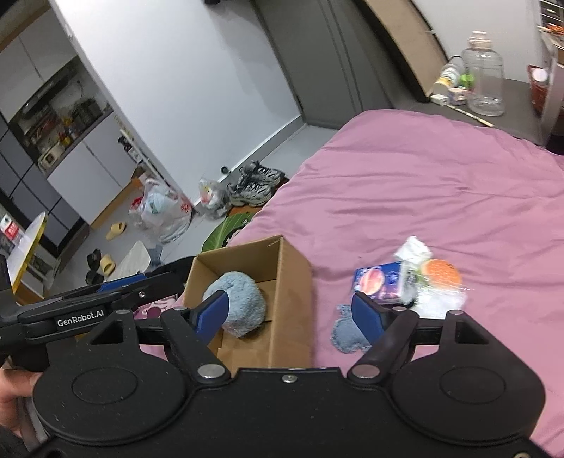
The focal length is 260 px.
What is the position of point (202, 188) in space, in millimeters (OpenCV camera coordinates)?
(-445, -235, 1290)

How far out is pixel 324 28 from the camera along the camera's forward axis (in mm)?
971

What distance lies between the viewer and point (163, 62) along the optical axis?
95.7 cm

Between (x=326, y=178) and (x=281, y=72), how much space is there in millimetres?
1270

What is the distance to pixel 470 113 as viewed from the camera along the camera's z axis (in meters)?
0.514

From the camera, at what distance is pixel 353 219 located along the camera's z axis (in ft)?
1.404

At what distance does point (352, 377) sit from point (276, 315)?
8.53 inches

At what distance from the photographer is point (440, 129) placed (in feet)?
1.515

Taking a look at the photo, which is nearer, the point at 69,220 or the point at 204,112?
the point at 204,112

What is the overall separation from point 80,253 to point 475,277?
2.762 metres

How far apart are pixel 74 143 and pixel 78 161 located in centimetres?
17.9

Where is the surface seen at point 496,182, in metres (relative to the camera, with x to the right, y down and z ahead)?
(0.357, -0.089, 0.345)

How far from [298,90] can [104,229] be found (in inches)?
76.50

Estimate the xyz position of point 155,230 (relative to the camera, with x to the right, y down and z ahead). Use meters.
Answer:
(-0.731, -0.021, 1.313)

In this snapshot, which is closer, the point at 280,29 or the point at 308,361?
the point at 308,361

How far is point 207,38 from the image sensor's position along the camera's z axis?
102.8 cm

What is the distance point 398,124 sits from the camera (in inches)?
20.71

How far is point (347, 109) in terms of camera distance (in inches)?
52.53

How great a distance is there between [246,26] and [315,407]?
1.623m

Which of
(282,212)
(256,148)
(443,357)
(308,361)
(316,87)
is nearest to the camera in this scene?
(443,357)

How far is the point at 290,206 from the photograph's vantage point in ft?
1.633

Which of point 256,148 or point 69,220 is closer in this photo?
point 256,148

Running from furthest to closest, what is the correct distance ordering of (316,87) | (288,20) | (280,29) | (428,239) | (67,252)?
1. (67,252)
2. (316,87)
3. (280,29)
4. (288,20)
5. (428,239)
